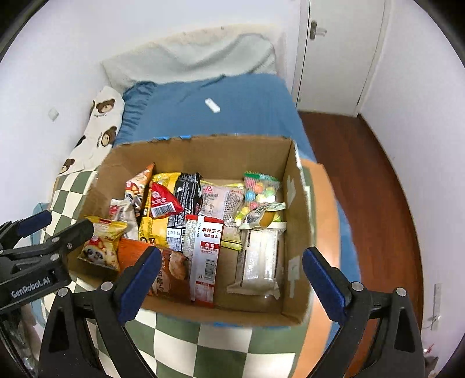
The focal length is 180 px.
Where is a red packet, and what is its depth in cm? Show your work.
Pixel: (162, 201)
Edges: (165, 186), (166, 217)
Apparent size = √((166 − 165)² + (217 − 186)²) = 31 px
Physical size ≈ 4.7 cm
Depth = focal length × physical size / apparent size = 180 × 4.7 / 31 = 27.3 cm
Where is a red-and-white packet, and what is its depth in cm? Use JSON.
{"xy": [206, 250], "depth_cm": 23.6}
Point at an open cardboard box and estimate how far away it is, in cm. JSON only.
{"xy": [197, 154], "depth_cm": 29.0}
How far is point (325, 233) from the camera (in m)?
0.242
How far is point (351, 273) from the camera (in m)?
0.224
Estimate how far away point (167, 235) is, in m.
0.260
